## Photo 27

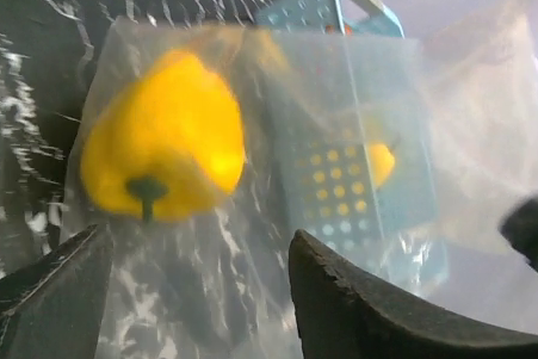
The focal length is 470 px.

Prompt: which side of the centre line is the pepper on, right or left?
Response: Left.

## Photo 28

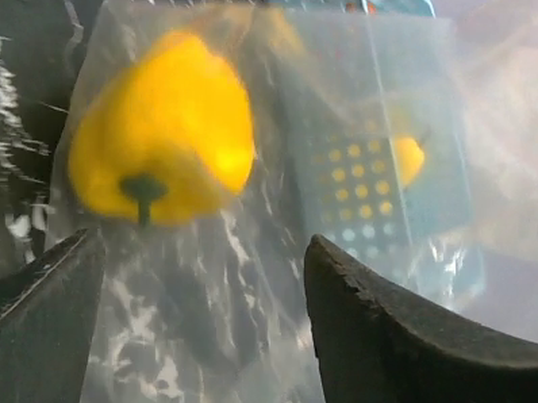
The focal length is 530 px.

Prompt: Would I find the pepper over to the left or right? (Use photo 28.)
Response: Left.

